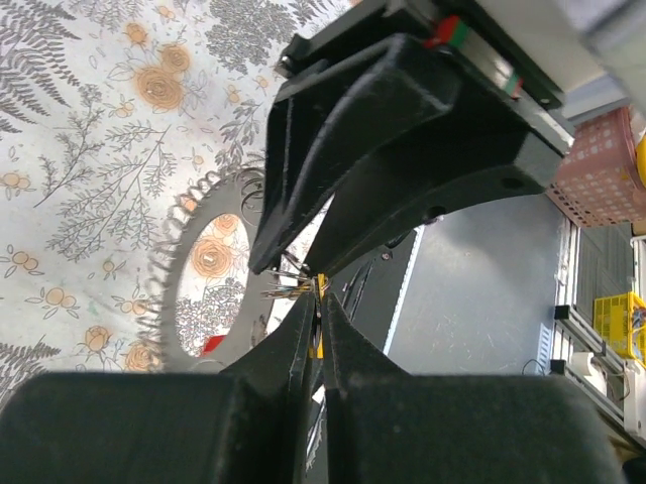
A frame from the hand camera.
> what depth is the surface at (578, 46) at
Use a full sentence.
From the lens, the surface at (578, 46) is about 10 cm away.
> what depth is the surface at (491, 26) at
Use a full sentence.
From the lens, the surface at (491, 26) is about 10 cm away.
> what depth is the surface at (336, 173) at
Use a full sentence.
From the lens, the surface at (336, 173) is about 14 cm away.
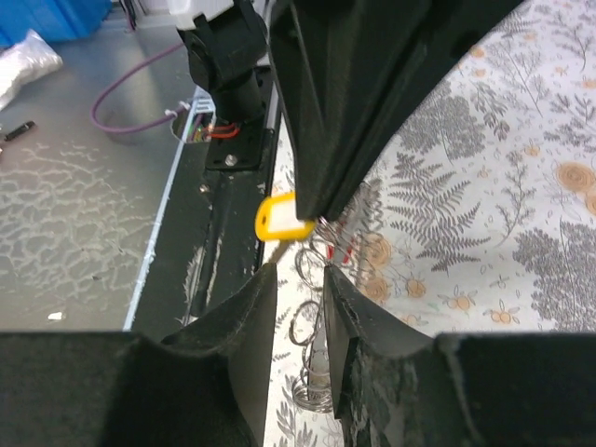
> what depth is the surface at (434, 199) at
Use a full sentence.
From the lens, the surface at (434, 199) is about 40 cm away.
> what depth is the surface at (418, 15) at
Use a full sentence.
From the lens, the surface at (418, 15) is about 10 cm away.
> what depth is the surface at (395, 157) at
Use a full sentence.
From the lens, the surface at (395, 157) is about 44 cm away.
